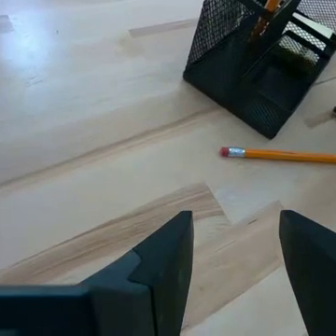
- Is the fingertip distance to the loose pencil at <310, 158> shorter than 10 inches? (yes/no)
- Yes.
